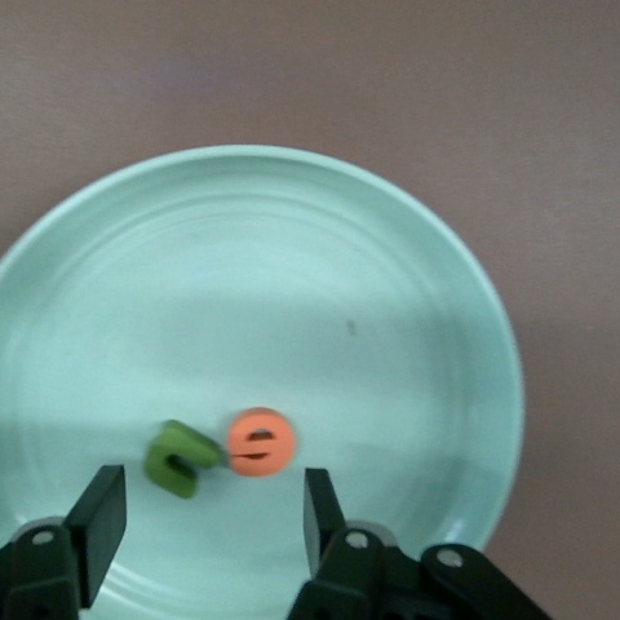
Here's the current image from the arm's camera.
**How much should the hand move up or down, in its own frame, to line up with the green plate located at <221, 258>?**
up by 3.0 in

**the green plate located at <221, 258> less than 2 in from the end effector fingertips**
no

